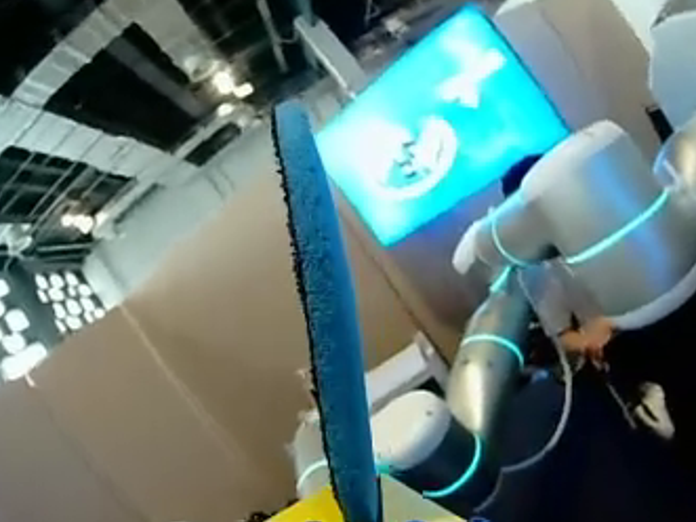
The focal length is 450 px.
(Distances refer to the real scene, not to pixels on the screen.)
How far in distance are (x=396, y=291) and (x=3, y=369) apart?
18.665 ft

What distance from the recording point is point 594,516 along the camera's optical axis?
21.86 inches

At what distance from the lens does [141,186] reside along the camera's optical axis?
6.505 meters

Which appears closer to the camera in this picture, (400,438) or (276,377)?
(400,438)

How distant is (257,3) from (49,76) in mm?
2884

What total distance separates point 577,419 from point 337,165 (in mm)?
1573

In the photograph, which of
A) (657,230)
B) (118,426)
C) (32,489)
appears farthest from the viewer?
(118,426)

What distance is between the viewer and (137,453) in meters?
2.234

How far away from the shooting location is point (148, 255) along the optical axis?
271.35 inches

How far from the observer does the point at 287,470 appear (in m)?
2.580

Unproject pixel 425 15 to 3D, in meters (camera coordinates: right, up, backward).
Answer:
(1.220, 4.083, -6.486)

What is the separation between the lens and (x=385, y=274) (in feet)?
7.738

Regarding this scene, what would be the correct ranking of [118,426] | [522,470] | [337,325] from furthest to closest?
[118,426] > [522,470] > [337,325]

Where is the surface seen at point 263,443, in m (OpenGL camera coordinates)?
(-0.537, -1.124, -2.579)

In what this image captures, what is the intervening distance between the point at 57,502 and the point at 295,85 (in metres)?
6.748

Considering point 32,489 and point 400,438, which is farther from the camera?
point 32,489

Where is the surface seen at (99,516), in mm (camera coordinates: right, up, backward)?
(-1361, -1319, -1821)

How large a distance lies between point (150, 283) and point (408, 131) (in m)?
1.778

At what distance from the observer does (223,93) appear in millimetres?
6287

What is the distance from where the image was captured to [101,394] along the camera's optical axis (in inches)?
89.17

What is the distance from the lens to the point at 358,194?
2088 millimetres

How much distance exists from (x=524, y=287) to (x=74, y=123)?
532.5cm

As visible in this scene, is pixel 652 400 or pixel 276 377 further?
pixel 276 377
